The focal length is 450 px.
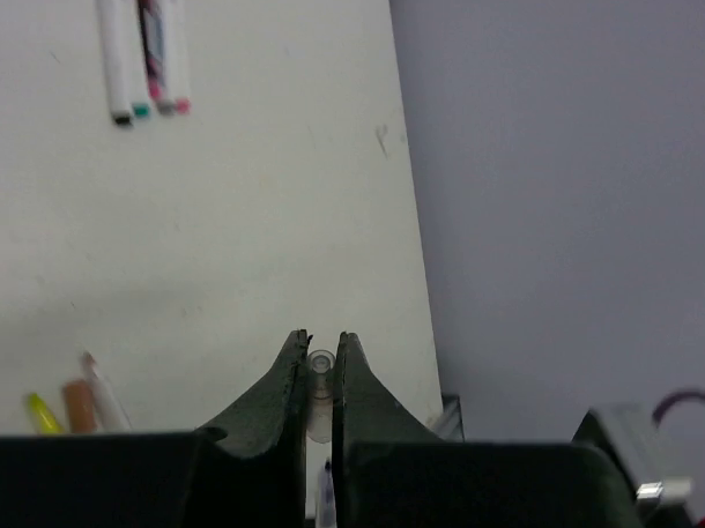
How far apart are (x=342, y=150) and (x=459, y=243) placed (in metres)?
0.298

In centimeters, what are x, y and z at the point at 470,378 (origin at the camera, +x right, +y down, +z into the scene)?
(20.4, 19.8, 77.3)

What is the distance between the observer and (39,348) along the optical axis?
255mm

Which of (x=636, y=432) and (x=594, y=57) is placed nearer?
(x=636, y=432)

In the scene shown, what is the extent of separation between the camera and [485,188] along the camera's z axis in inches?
28.37

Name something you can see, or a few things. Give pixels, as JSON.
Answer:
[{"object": "small clear cap", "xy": [320, 384]}]

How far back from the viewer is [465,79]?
71.8 cm

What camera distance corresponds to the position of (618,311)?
644 millimetres

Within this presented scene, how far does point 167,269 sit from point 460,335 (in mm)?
561

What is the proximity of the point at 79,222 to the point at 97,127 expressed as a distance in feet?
0.214

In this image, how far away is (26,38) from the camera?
0.866 ft

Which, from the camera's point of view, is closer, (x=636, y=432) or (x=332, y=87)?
(x=636, y=432)

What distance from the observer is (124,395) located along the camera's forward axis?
29.4 cm

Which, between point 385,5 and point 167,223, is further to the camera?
point 385,5

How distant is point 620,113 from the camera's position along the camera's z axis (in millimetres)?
615

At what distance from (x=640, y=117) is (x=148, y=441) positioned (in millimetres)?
733

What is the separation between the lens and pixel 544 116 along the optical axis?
2.180 ft

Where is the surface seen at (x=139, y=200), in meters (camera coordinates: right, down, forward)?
(-0.149, -0.044, 0.316)
